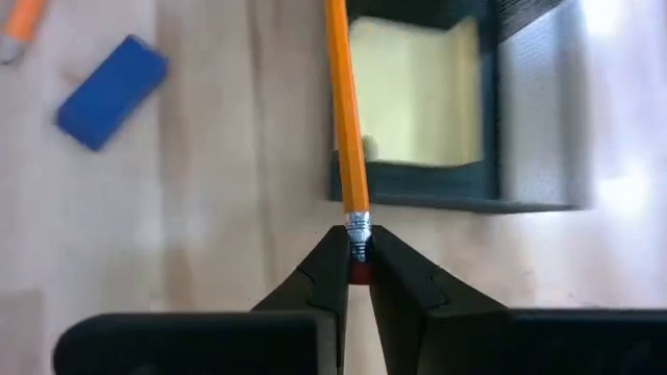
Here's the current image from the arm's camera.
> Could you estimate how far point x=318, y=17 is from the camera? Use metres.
Somewhere near 0.179 m.
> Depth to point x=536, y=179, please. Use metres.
Close to 0.205 m.
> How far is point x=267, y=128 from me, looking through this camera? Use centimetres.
It's about 16.4 cm away.
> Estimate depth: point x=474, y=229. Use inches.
That's 7.4 in.
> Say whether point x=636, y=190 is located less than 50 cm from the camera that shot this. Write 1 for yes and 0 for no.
1
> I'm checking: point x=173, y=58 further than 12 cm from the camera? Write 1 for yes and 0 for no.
1
